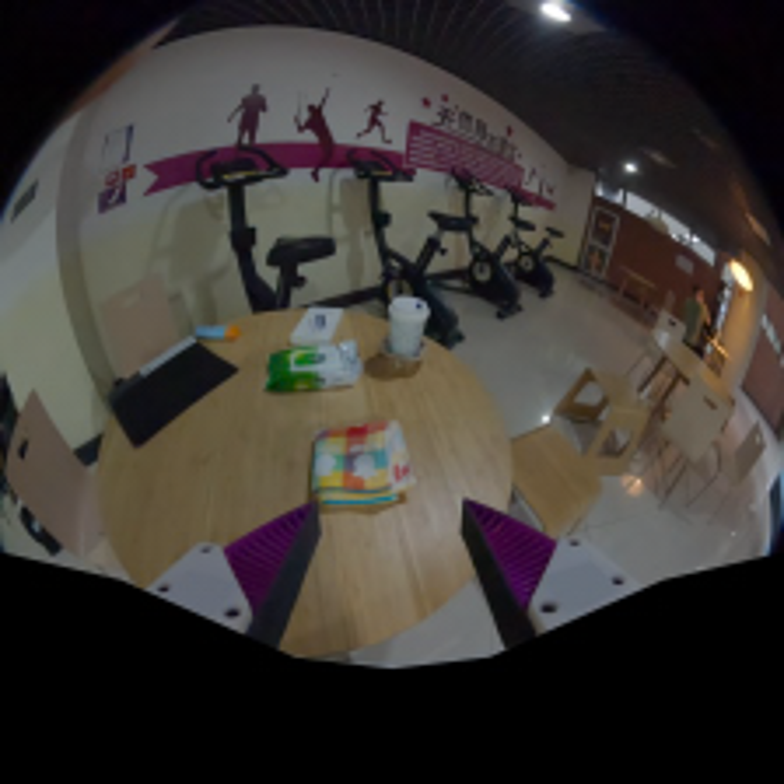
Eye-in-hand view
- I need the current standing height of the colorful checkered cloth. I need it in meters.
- About 0.057 m
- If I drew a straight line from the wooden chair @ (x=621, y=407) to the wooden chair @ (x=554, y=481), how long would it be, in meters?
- About 0.785 m
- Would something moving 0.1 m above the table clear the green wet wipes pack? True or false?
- True
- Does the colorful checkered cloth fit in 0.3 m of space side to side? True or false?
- True
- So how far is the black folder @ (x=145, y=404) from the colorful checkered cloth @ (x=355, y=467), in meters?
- About 0.516 m
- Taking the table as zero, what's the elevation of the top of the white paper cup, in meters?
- About 0.154 m
